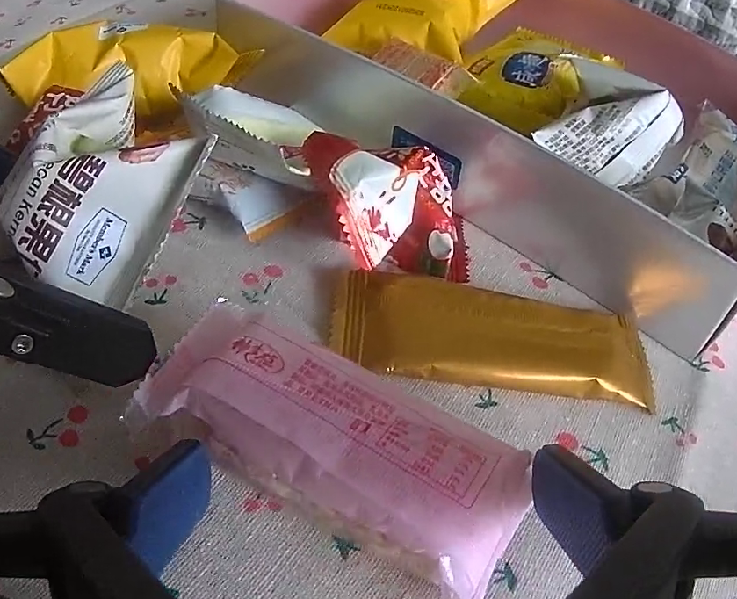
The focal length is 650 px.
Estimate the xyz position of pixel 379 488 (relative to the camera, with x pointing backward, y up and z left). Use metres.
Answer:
(-0.140, -0.042, -0.002)

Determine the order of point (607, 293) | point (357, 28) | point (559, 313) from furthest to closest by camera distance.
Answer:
point (357, 28)
point (607, 293)
point (559, 313)

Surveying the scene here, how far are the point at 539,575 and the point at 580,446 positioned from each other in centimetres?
4.4

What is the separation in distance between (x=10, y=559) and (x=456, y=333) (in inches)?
5.50

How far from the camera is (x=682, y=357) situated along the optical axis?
0.212 meters

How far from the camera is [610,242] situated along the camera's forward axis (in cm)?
21.0

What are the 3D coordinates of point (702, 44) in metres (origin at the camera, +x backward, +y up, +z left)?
(-0.314, 0.144, -0.188)

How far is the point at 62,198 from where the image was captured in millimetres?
155

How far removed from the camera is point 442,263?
21.5 centimetres

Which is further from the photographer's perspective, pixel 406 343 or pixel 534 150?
pixel 534 150

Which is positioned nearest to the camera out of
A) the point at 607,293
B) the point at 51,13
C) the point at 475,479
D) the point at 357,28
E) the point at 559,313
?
the point at 475,479

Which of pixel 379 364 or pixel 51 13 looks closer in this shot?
pixel 379 364

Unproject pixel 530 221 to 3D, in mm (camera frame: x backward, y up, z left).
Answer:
(-228, 28, -58)

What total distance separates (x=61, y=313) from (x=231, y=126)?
0.094 metres

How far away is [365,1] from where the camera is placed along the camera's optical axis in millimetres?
297

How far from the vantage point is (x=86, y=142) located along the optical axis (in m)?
0.168

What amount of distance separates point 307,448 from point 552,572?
2.77 inches

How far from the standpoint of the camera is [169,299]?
0.197 metres

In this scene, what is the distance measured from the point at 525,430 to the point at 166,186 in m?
0.121

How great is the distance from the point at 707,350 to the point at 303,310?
14.5 centimetres

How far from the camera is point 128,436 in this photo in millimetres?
161

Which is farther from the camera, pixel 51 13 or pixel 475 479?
pixel 51 13

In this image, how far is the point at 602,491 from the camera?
0.330 feet
